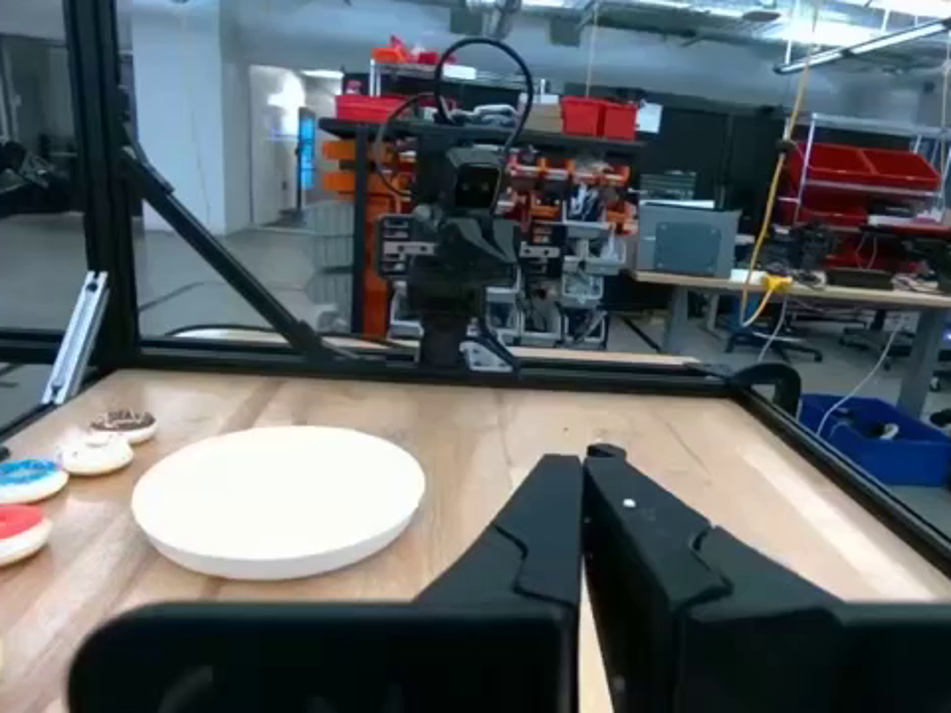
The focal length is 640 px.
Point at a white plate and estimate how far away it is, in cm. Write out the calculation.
Location: (272, 504)
Endpoints: (133, 503), (419, 503)
Size in pixels = 419 - 133 = 286 px
Actual size ≈ 18.0 cm
Distance = focal length * actual size / size in pixels = 640 * 18.0 / 286 = 40.3 cm
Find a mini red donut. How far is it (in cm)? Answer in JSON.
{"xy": [0, 533], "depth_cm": 37.0}
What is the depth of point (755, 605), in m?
0.056
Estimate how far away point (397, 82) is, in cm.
327.3
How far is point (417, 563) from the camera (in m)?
0.407
